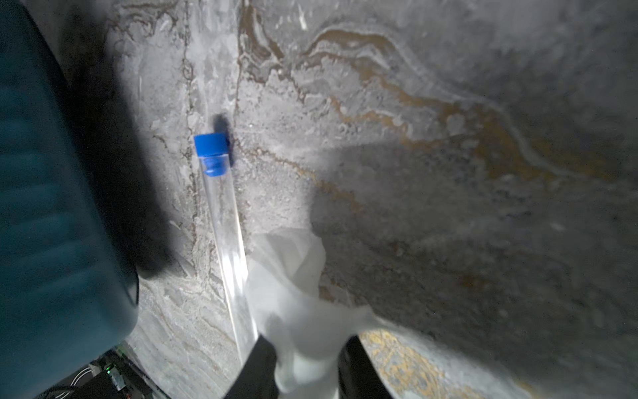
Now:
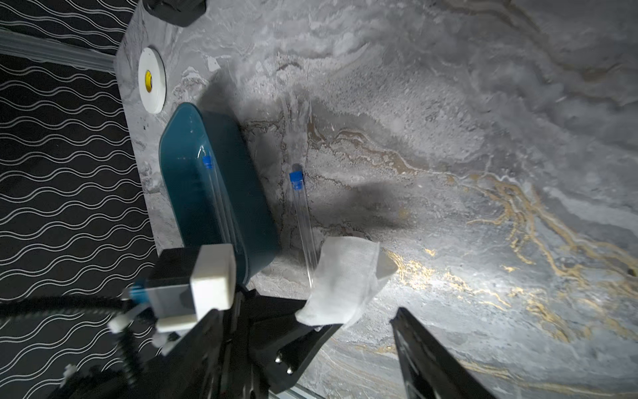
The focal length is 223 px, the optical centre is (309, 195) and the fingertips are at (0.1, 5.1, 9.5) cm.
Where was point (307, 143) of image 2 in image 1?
[237, 66]
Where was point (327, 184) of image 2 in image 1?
[280, 171]
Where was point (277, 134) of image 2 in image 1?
[175, 40]
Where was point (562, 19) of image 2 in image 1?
out of view
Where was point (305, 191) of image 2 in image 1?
[232, 181]
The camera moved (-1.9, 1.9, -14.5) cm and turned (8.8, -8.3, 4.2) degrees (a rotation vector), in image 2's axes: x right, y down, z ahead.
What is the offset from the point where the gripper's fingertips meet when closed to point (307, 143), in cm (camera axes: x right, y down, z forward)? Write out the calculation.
In image 1: (237, 66)
Lens distortion: small
With the camera's turn undone = (237, 66) rotated by (-8.8, 8.3, -4.2) degrees = (268, 116)
Disparity in x = 268 - 307 = -39 px
Pixels from centre = 268 - 309 = -41 px
Depth = (focal length * move right - pixels from centre * move ahead) / disparity = (223 * (-1.9) - (-41) * (-14.5)) / (-39) = (-423.7 - 594.5) / (-39) = -1018.2 / (-39) = 26.1 cm
Right of the camera: about -0.3 cm
Down from the camera: about -5.7 cm
From the fingertips = (right, down, depth) - fingertips = (-0.3, -5.7, 26.1) - (0.1, 5.1, 9.5) = (-0.4, -10.8, 16.6) cm
Is that point where the fingertips would close? no
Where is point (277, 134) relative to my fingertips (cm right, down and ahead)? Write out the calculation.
In image 1: (175, 40)
Lens distortion: small
With the camera's turn undone = (175, 40) rotated by (-8.8, 8.3, -4.2) degrees = (216, 102)
Disparity in x = 216 - 277 = -61 px
Pixels from centre = 216 - 309 = -93 px
Depth = (focal length * move right - pixels from centre * move ahead) / disparity = (223 * (-1.9) - (-93) * (-14.5)) / (-61) = (-423.7 - 1348.5) / (-61) = -1772.2 / (-61) = 29.1 cm
Right of the camera: about -4.1 cm
Down from the camera: about -7.4 cm
From the fingertips = (right, down, depth) - fingertips = (-4.1, -7.4, 29.1) - (0.1, 5.1, 9.5) = (-4.2, -12.5, 19.6) cm
Is that point where the fingertips would close? no
